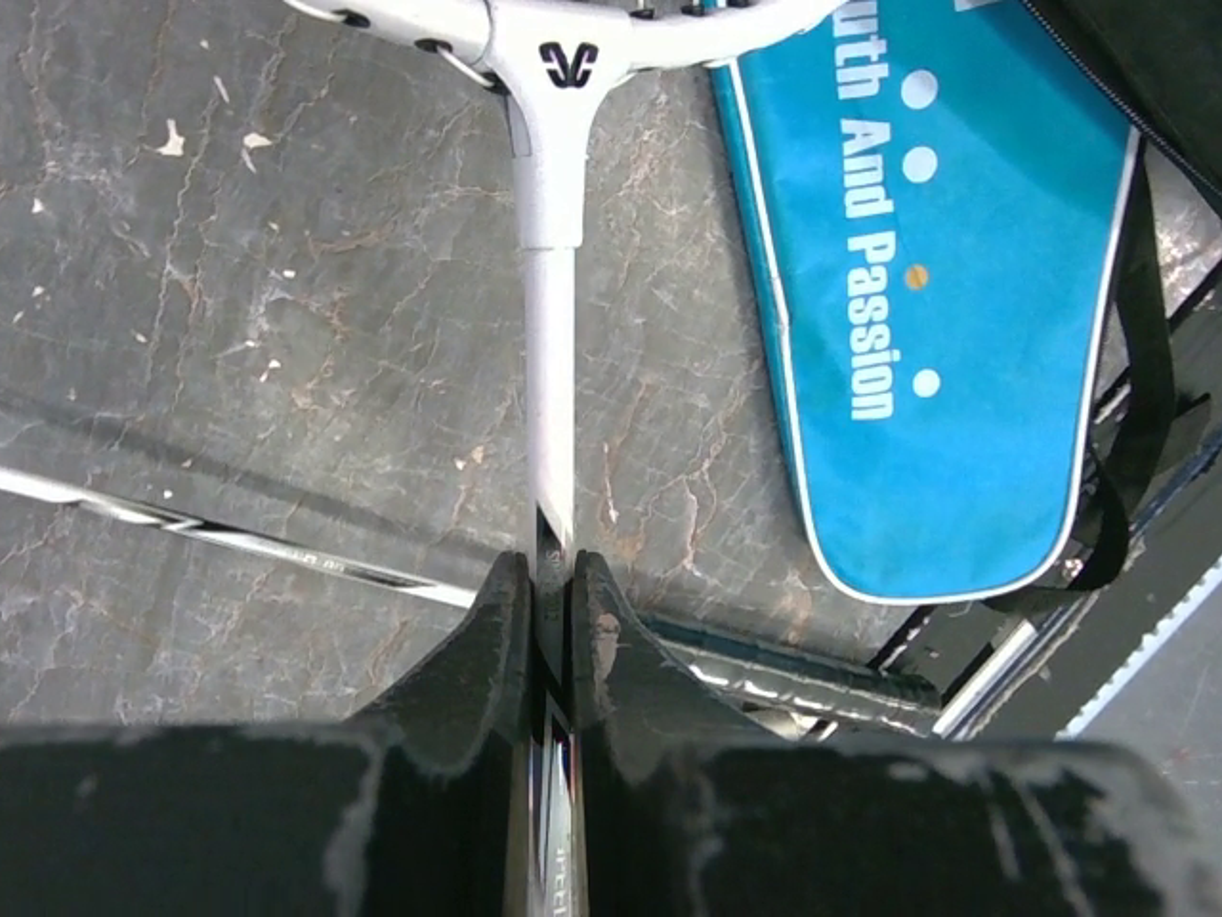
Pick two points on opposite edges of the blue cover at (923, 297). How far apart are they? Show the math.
Real span ≈ 12.4 cm
Edge pixels: (766, 328), (1111, 262)
Span in pixels = sqrt((1111 - 766)^2 + (328 - 262)^2) = 351 px
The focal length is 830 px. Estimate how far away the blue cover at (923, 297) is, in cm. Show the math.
Distance from the camera = focal length * real span / span in pixels = 830 * 12.4 / 351 = 29.3 cm
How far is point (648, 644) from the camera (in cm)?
9.7
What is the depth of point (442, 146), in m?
0.27
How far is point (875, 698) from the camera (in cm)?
37.1
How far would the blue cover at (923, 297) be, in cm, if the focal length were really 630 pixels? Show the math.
Distance from the camera = focal length * real span / span in pixels = 630 * 12.4 / 351 = 22.3 cm
